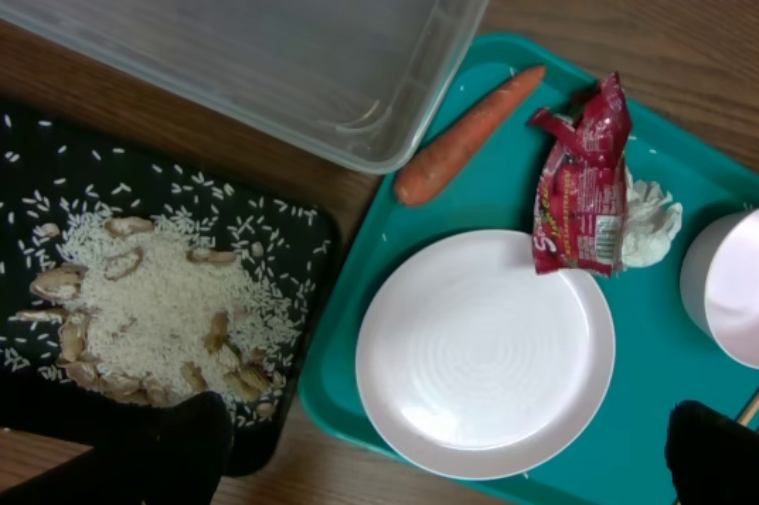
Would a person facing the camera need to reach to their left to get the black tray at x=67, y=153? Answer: no
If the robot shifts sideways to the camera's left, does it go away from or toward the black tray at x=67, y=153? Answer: toward
